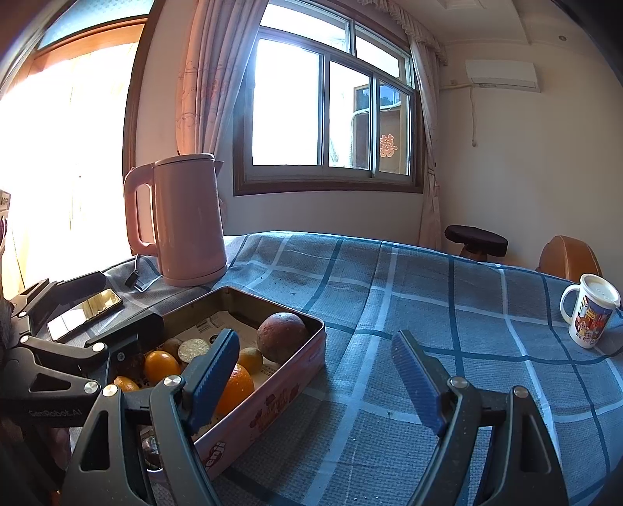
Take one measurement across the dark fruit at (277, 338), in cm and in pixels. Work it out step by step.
Actual size ~ 4.9 cm
Edge pixels: (262, 354), (299, 317)
Size in pixels = sqrt((299 - 262)**2 + (354 - 317)**2) = 52 px
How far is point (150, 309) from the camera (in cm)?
28.7
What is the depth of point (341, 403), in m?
0.181
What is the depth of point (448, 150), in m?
2.002
